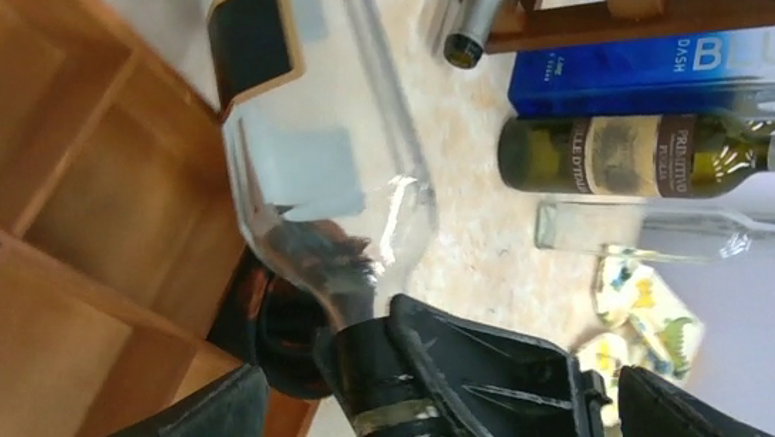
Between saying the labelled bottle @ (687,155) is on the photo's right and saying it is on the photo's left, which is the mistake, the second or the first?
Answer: The second
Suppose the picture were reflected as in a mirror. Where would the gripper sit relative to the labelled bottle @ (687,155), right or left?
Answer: Right
